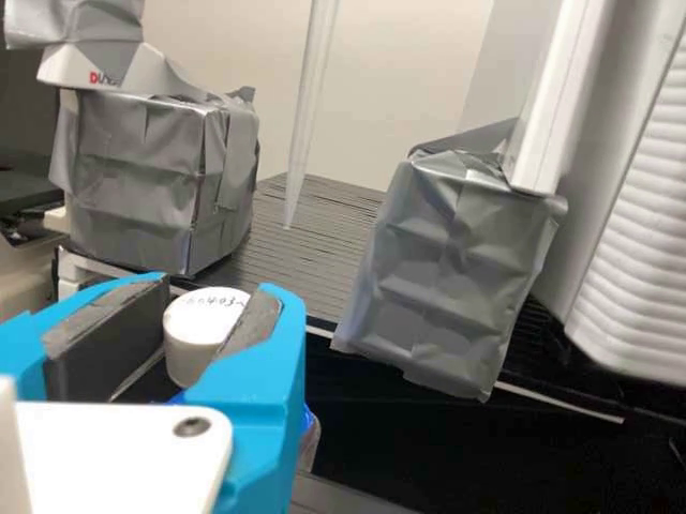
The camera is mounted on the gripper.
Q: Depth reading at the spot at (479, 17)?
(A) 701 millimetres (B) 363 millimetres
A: (A)
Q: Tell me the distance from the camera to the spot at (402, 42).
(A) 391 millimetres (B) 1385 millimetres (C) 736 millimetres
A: (C)
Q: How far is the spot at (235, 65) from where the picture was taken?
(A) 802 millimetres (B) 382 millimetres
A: (A)
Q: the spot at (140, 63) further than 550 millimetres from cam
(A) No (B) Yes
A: (A)
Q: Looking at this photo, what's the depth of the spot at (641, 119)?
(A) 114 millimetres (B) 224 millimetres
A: (B)
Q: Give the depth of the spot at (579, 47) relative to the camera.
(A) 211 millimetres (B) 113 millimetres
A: (A)
